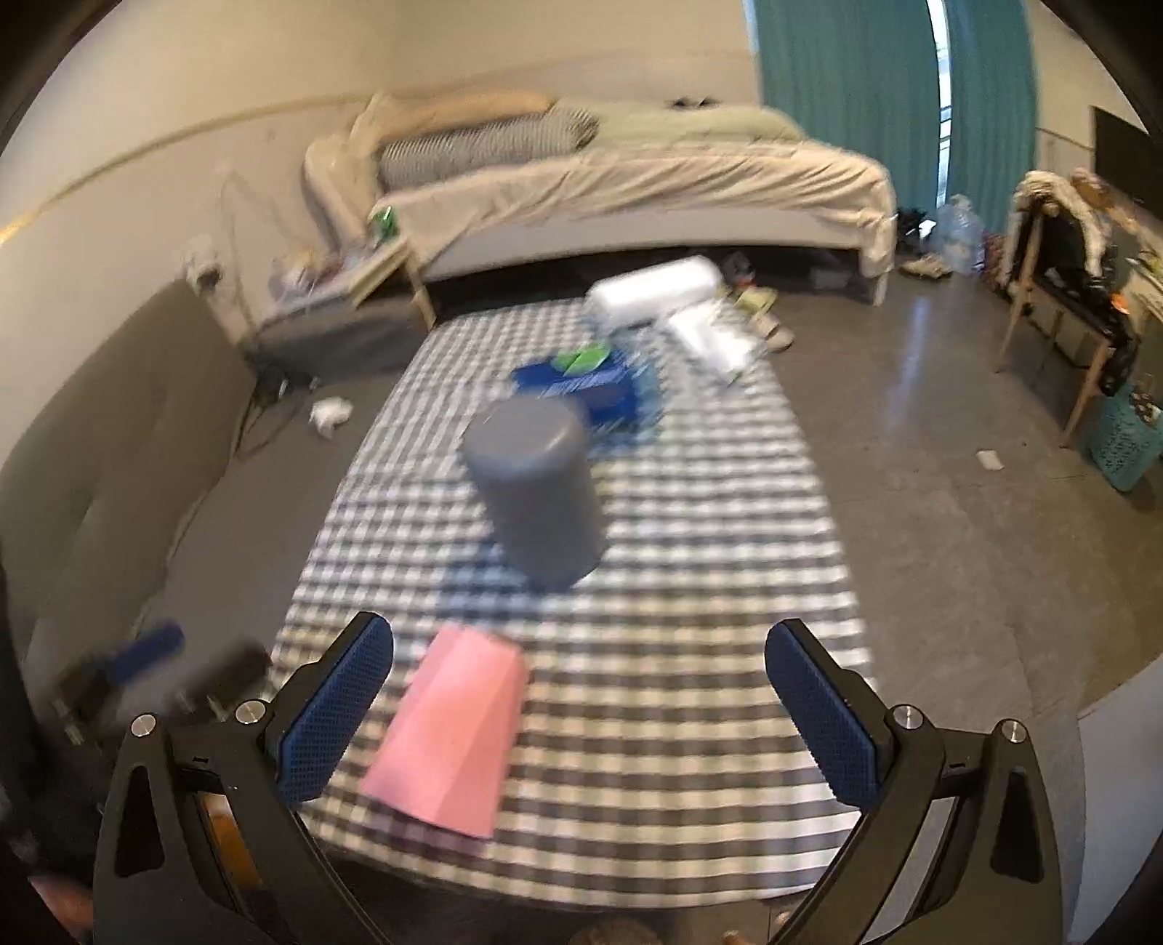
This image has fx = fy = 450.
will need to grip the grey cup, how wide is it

Just about 58 mm.

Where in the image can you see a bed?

x=618, y=190

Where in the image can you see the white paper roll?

x=655, y=291

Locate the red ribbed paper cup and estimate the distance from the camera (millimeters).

I can't spot any red ribbed paper cup.

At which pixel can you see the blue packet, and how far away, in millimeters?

x=582, y=382, 312 mm

